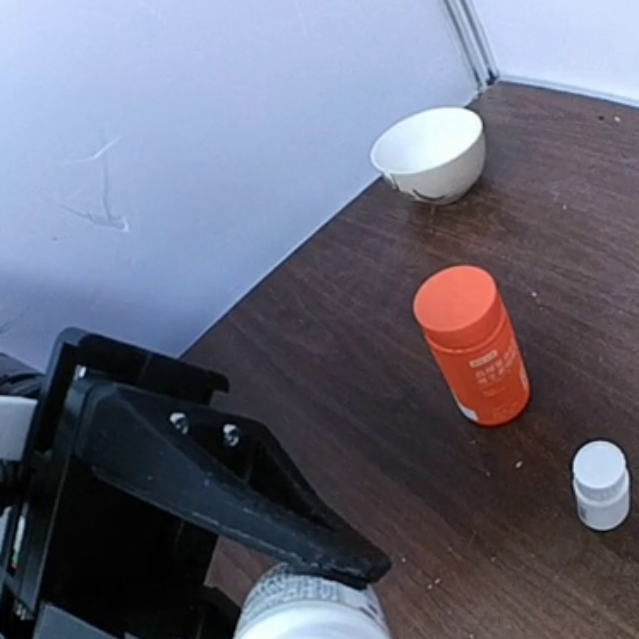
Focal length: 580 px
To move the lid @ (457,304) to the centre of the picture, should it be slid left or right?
Left.
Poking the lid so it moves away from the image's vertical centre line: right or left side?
Left.
